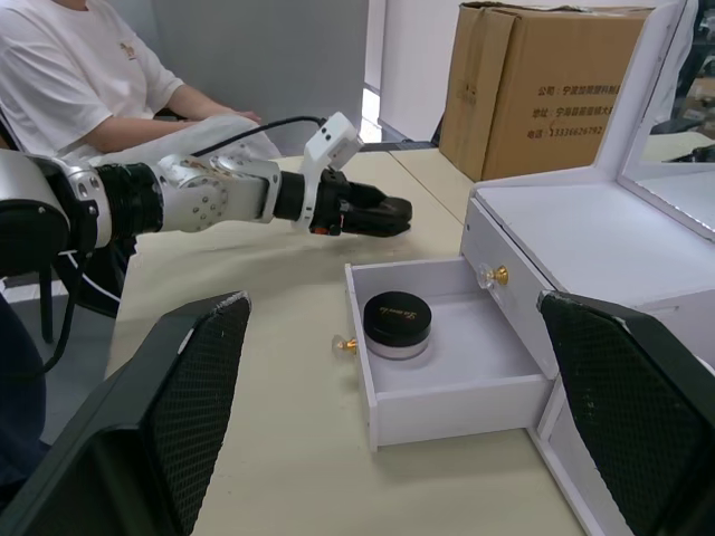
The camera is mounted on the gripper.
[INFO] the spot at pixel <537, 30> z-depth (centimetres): 53.6
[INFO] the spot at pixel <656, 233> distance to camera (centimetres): 28.3
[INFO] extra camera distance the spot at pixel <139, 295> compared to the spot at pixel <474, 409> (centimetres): 13.9
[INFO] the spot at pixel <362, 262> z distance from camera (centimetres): 46.2
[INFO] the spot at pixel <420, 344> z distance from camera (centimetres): 32.5
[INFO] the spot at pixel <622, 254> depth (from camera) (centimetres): 26.4
